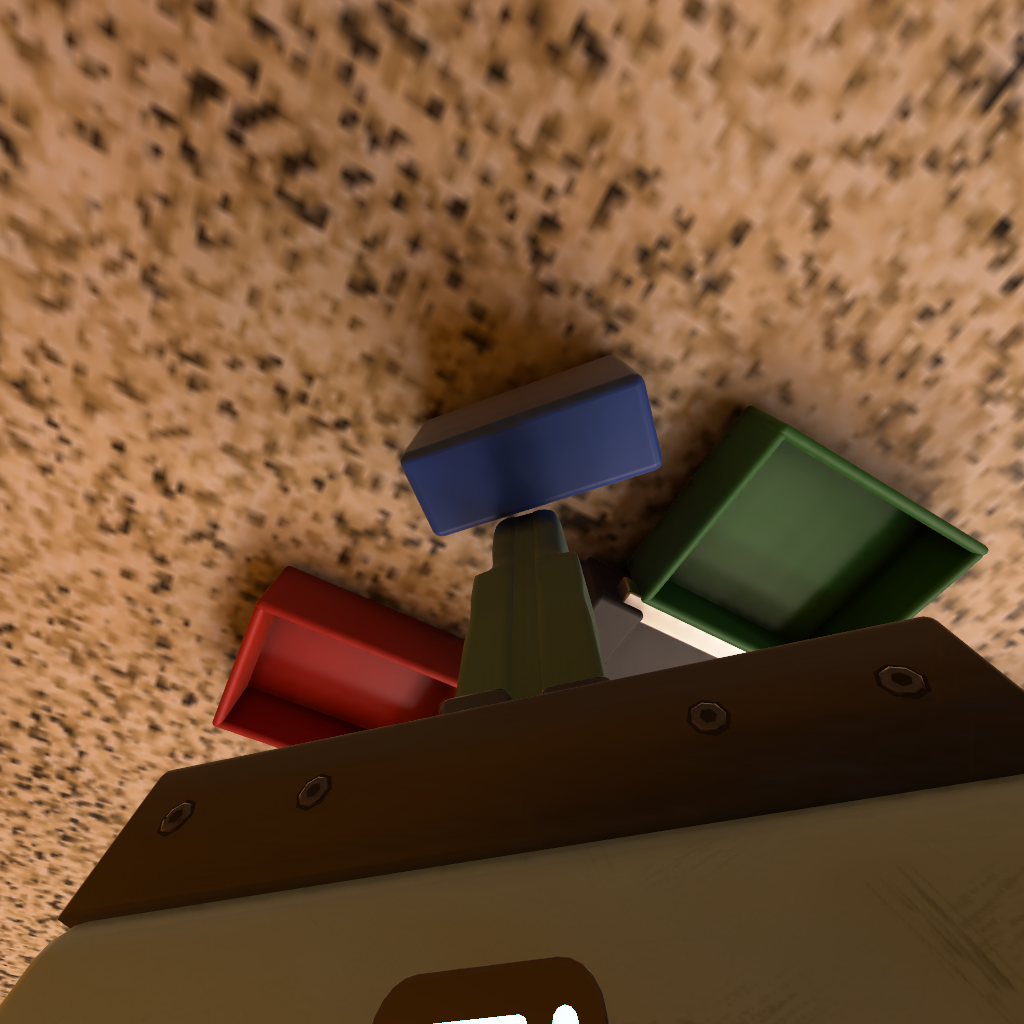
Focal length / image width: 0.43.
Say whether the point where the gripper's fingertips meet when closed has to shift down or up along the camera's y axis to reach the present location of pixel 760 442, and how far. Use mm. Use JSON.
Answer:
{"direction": "up", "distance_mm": 30}

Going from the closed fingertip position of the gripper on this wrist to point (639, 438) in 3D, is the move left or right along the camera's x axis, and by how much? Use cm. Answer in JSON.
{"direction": "right", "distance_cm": 2.8}

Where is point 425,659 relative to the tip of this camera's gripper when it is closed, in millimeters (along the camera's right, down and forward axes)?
(-41, 49, 34)

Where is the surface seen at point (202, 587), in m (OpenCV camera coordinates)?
(-0.130, 0.032, 0.198)

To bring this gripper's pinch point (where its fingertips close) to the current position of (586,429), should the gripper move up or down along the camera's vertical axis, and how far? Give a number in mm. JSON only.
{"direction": "up", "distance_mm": 31}

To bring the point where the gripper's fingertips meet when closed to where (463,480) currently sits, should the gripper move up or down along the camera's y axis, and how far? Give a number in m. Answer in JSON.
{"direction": "up", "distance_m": 0.018}

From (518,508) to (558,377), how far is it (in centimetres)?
4.5

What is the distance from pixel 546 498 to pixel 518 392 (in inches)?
1.51

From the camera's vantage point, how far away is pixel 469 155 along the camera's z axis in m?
0.132

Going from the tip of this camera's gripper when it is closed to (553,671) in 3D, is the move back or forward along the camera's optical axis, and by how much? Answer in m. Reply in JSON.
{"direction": "back", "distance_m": 0.068}

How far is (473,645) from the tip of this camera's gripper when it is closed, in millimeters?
60

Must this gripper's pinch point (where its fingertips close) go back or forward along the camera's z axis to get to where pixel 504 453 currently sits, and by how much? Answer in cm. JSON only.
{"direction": "back", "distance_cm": 2.4}

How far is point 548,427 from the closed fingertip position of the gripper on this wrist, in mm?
42

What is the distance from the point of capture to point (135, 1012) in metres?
0.044

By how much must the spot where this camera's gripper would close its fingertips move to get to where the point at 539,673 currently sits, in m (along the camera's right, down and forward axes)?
(-0.002, 0.020, -0.066)

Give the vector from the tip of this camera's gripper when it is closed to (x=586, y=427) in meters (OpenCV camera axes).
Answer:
(0.013, -0.032, -0.028)

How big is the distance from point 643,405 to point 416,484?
2.57 inches

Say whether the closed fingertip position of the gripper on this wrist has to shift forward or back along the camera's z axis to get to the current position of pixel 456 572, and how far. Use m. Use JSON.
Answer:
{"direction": "forward", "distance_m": 0.041}

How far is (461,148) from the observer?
13.1 centimetres

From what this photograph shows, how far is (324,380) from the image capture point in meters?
0.160
